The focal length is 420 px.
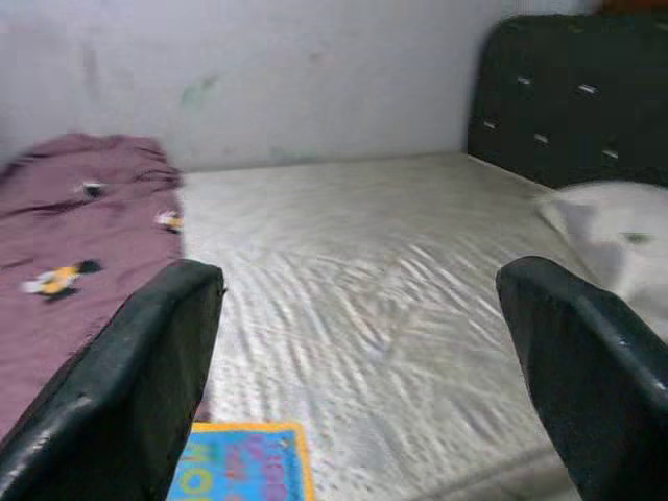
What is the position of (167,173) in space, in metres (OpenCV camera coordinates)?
(-0.506, -0.221, 1.291)

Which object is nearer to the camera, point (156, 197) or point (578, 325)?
point (578, 325)

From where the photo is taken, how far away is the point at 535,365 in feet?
0.29

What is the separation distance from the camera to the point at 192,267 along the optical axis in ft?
0.30

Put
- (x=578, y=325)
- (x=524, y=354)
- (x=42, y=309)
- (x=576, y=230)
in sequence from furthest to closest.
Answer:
(x=576, y=230) → (x=42, y=309) → (x=524, y=354) → (x=578, y=325)

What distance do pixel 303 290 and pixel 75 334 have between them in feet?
1.28

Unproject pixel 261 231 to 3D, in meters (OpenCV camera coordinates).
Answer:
(-0.183, -0.039, 1.074)

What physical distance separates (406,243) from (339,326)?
376 millimetres

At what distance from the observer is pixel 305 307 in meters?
0.79

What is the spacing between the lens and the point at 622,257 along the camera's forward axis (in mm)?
810

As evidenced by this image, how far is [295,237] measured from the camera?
1.05 meters

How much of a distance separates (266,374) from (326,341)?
0.383ft

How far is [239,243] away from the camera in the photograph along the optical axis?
1009mm

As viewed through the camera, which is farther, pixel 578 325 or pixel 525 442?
pixel 525 442

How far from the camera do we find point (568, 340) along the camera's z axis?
76 millimetres

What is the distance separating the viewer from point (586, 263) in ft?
3.10

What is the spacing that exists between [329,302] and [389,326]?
0.13m

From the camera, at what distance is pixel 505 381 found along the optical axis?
641 mm

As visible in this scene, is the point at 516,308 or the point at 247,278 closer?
the point at 516,308

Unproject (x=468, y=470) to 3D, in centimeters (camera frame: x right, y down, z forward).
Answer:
(16.1, 26.8, 50.8)

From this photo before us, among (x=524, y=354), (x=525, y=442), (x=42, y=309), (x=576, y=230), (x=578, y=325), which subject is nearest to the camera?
(x=578, y=325)

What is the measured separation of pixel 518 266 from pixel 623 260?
866 millimetres

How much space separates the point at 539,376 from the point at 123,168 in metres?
1.35
